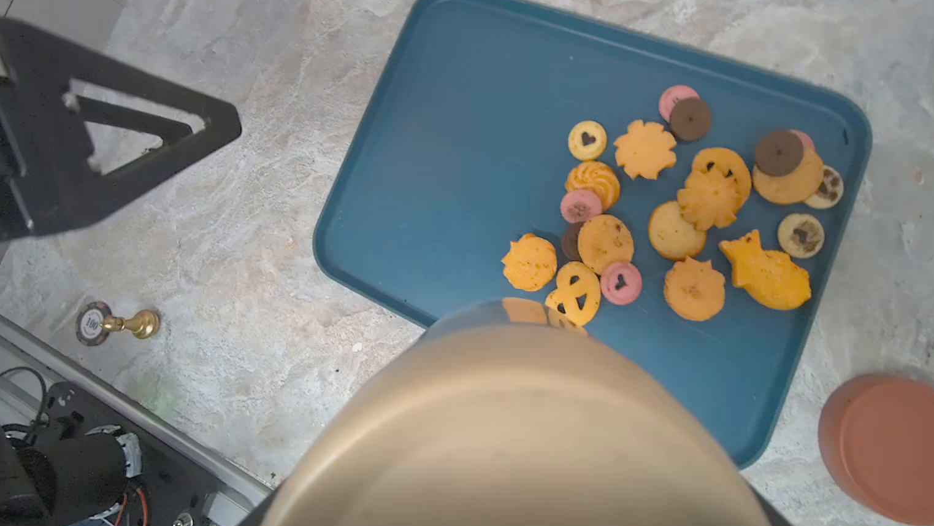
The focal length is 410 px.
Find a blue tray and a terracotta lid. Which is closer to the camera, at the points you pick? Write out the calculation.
Blue tray: at (463, 143), depth ≈ 36.1 cm
Terracotta lid: at (902, 450), depth ≈ 26.3 cm
Depths: 26.3 < 36.1
Answer: terracotta lid
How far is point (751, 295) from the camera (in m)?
0.297
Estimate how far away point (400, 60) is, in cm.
38.5
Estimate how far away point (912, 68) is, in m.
0.307
